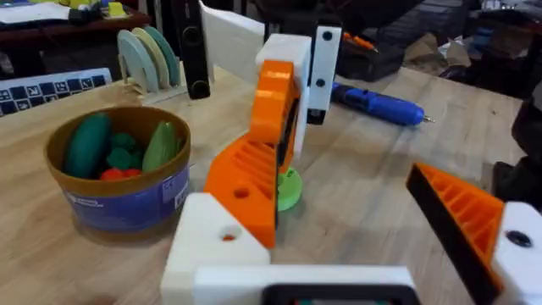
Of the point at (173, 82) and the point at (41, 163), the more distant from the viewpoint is the point at (173, 82).
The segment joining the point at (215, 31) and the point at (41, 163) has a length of 30 cm.
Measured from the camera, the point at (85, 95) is 58 cm away.
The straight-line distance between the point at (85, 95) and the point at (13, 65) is 95 cm.
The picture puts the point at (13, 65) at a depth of 121 cm.
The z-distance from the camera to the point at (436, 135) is 59 cm.
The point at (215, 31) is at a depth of 31 cm.
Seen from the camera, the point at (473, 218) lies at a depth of 13 cm.
